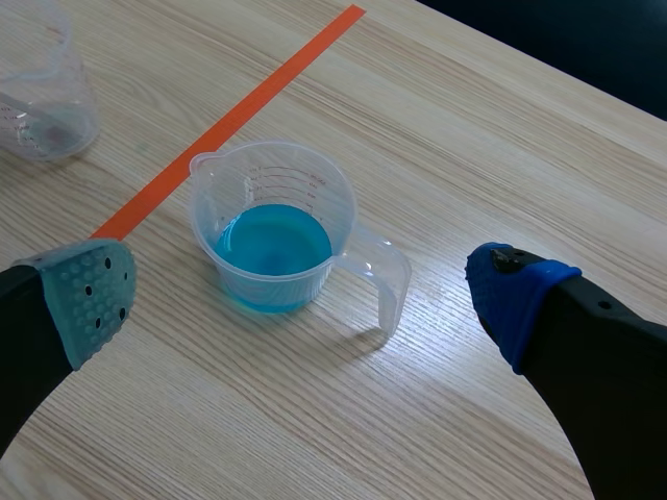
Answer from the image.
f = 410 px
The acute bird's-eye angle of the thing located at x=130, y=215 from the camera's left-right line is 58 degrees.
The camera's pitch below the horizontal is 61 degrees.
